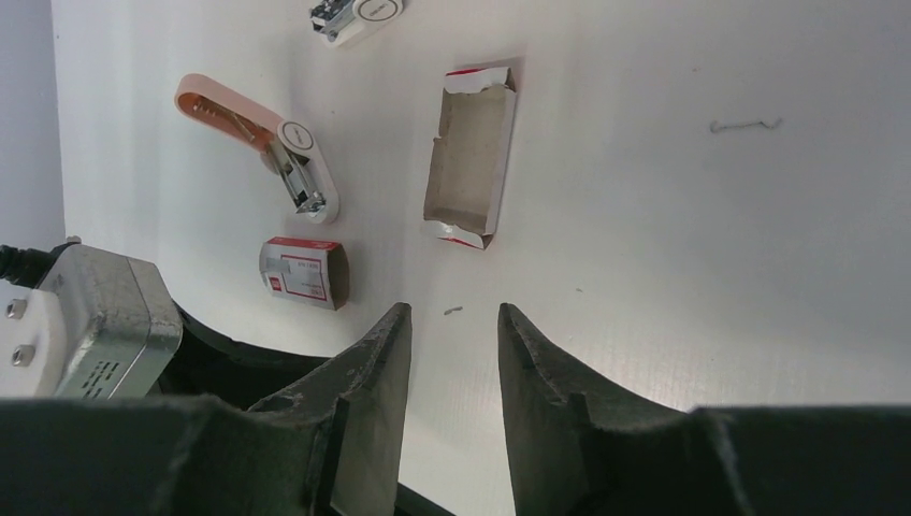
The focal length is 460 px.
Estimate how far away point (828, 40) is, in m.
0.14
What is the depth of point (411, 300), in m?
0.26
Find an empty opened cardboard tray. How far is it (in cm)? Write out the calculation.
Location: (472, 161)
Edges: (458, 228), (484, 68)
Apparent span = √((484 - 458)² + (228 - 68)²) = 162 px
True span ≈ 7.4 cm
Depth = focal length × true span / apparent span = 460 × 7.4 / 162 = 21.0 cm
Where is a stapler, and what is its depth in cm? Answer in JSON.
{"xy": [258, 145], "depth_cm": 28.6}
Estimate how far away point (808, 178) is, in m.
0.15
